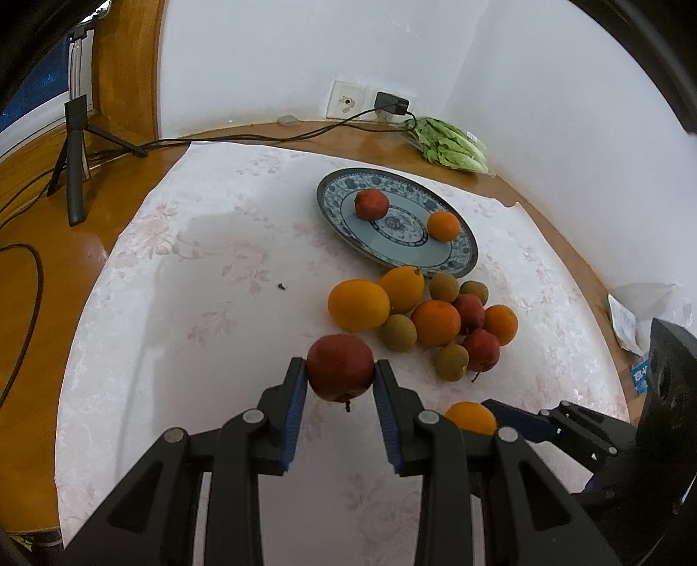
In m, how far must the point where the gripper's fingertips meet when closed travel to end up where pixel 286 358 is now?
0.037

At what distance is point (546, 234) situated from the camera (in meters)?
0.439

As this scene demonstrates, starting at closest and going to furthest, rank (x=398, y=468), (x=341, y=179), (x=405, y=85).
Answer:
(x=398, y=468) → (x=341, y=179) → (x=405, y=85)

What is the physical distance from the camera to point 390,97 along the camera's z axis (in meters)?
0.446

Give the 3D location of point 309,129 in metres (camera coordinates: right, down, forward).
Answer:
(-0.051, -0.305, 0.412)

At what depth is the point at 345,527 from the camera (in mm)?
100

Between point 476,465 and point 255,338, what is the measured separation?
0.439 feet

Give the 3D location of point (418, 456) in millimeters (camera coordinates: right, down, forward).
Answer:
(24, 46, 66)

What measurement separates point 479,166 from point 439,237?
348 mm

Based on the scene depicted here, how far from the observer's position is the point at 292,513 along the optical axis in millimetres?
100

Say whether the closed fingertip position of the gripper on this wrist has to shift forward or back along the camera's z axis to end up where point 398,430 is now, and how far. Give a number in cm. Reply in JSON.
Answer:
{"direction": "back", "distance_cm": 5.7}

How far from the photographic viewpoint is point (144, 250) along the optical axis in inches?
6.63

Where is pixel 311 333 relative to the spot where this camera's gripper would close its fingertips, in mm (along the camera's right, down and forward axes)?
(-16, -12, 36)

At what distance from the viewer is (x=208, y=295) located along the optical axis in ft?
0.533

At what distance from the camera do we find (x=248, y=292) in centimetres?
17.3

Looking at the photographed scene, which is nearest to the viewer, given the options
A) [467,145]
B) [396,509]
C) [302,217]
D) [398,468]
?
[398,468]

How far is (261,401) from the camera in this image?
0.288 feet

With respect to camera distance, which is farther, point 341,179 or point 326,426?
point 341,179

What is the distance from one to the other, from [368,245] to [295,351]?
115 millimetres

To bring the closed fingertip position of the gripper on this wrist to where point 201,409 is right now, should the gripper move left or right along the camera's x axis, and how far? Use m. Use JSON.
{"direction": "left", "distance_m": 0.073}

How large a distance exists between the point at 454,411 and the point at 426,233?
0.187m

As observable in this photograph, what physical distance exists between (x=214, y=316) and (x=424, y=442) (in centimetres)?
13.8

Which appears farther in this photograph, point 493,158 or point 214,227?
point 493,158

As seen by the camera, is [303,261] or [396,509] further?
[303,261]

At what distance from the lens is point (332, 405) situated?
5.60 inches

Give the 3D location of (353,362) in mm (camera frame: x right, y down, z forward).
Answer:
(6, 27, 107)

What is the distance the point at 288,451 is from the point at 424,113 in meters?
0.810
